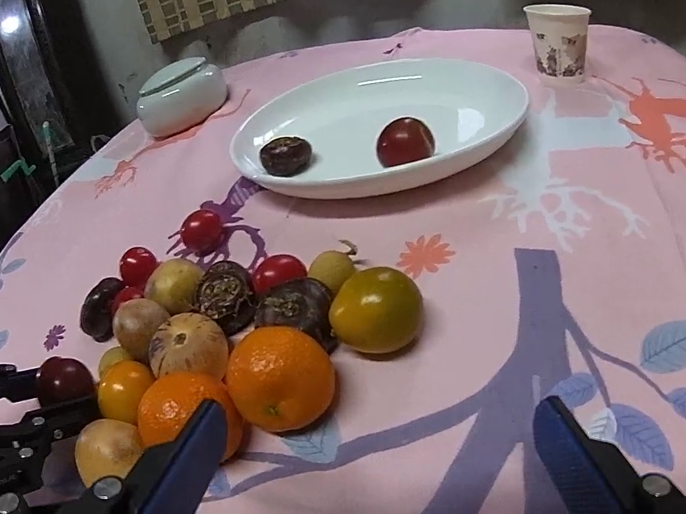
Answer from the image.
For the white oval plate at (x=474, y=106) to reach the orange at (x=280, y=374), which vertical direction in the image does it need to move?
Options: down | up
down

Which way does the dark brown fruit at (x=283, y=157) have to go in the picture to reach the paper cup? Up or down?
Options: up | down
up

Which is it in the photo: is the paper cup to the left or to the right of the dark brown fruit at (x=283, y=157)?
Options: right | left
right

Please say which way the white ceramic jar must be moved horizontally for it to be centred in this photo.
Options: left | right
right

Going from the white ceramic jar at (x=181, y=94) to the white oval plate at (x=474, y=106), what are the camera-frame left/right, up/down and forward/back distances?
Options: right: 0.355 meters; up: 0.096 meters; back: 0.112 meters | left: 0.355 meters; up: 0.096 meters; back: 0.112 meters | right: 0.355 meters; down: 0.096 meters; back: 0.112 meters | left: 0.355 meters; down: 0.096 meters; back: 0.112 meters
right: 0.355 meters; down: 0.096 meters; back: 0.112 meters

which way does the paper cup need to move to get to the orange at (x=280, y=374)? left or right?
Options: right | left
left

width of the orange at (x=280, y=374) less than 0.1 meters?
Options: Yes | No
Yes

